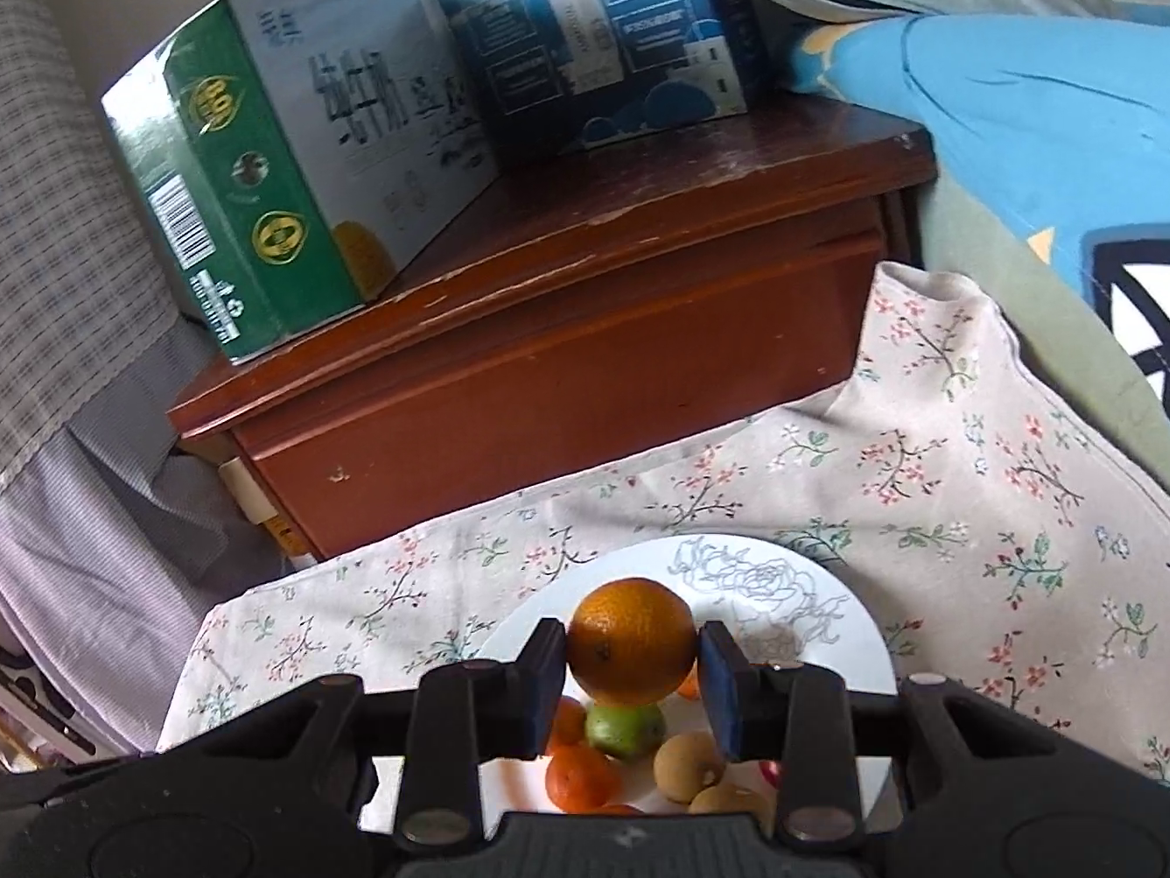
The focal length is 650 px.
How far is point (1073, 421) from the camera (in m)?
0.202
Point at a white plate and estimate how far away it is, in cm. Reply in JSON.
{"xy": [789, 614], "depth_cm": 28.6}
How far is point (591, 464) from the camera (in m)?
0.414
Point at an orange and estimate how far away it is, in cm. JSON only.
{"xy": [634, 642], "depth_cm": 13.6}
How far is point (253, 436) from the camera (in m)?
0.382
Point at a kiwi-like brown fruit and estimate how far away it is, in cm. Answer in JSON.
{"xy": [687, 768], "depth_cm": 22.8}
